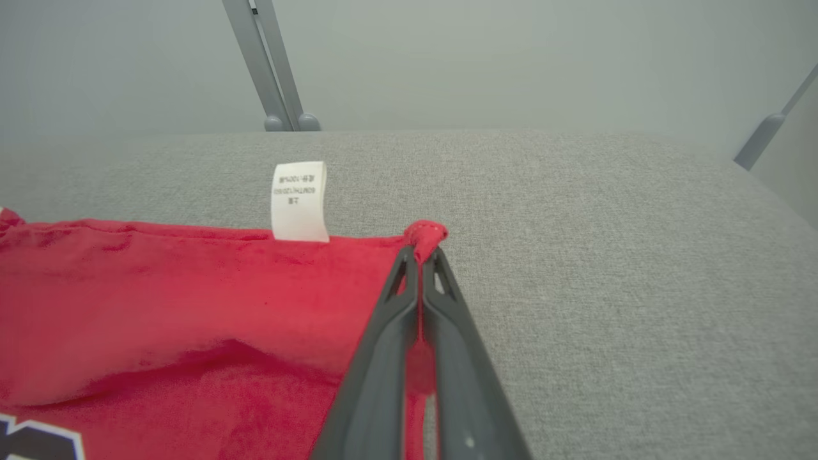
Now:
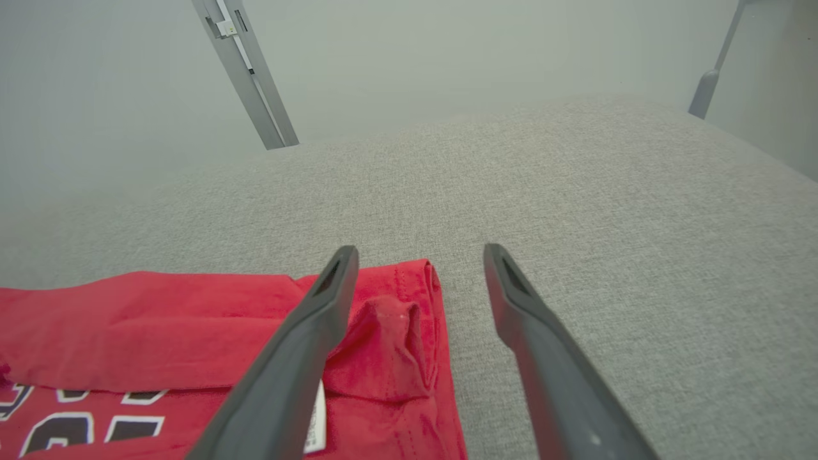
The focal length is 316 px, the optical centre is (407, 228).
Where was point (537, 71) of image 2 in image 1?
[586, 81]
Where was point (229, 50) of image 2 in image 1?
out of view
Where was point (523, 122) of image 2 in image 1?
[570, 167]
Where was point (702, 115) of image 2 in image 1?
[749, 164]
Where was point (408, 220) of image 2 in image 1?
hidden
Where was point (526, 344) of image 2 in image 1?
on the gripper
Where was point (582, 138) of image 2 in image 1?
[646, 215]
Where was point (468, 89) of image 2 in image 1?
[503, 87]
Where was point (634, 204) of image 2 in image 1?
[709, 351]
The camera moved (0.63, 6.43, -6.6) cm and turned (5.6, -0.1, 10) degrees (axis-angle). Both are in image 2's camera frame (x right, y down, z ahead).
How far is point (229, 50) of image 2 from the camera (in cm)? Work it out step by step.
Same point in image 1: out of view, so can't triangulate
Depth by eye ≈ 58.0 cm
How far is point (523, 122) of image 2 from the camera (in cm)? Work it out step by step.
Same point in image 1: (570, 167)
Lens distortion: small
Without the rotation = (570, 167) rotated by (-5.6, 0.1, -10) degrees = (558, 172)
Disparity in y = 172 − 122 = 50 px
Pixels from centre = 172 − 228 = -56 px
Depth = (focal length × move down − pixels from centre × move ahead) / disparity = (316 × 6.43 − (-56) × (-6.6)) / 50 = (2031.88 − 369.6) / 50 = 1662.28 / 50 = 33.2 cm
